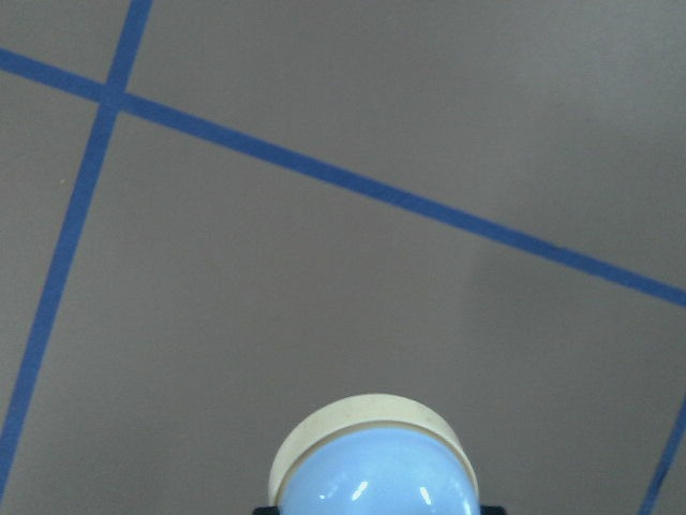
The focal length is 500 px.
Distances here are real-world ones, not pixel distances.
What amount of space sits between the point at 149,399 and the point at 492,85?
26.7 centimetres

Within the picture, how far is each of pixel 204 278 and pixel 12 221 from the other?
0.337ft

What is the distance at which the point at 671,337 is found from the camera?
324 mm

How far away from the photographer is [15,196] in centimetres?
26.0

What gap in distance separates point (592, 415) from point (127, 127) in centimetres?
33.1

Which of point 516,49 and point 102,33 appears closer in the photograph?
point 102,33

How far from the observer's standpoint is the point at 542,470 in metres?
0.323

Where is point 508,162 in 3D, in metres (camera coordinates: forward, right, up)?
(0.294, 0.098, 0.057)

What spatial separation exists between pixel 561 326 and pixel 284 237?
7.12 inches

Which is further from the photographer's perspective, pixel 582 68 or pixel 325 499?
pixel 582 68

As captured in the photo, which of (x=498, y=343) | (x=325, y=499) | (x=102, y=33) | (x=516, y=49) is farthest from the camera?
(x=498, y=343)

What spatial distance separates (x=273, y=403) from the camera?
0.294 m

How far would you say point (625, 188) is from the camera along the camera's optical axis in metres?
0.306

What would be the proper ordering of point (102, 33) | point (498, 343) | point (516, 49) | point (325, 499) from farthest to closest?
point (498, 343) > point (516, 49) > point (102, 33) > point (325, 499)

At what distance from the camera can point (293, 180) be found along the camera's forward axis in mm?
279

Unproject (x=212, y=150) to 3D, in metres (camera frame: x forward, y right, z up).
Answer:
(0.271, -0.071, 0.059)

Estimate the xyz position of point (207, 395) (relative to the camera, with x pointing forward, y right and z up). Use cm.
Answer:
(28.8, -7.9, -7.9)

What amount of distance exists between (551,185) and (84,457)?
0.316 meters

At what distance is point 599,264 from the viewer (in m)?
0.310

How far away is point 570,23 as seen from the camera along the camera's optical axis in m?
0.289

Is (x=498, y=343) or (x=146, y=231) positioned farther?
(x=498, y=343)

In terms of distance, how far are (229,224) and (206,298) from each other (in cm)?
4.4

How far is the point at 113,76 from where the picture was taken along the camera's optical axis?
10.19 inches
